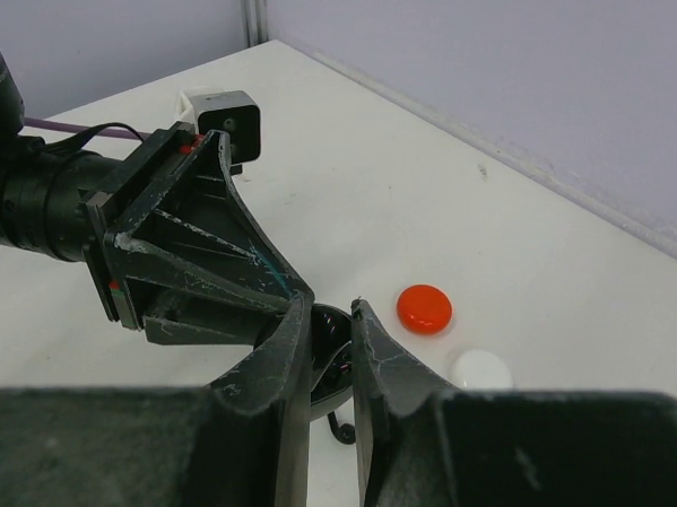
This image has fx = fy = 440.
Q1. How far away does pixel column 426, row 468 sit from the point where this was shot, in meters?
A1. It's roughly 0.045m from the lens.

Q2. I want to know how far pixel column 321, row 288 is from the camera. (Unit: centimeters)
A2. 41.7cm from the camera.

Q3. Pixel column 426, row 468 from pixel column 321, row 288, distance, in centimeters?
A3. approx 37.3cm

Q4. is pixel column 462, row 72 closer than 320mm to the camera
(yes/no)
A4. No.

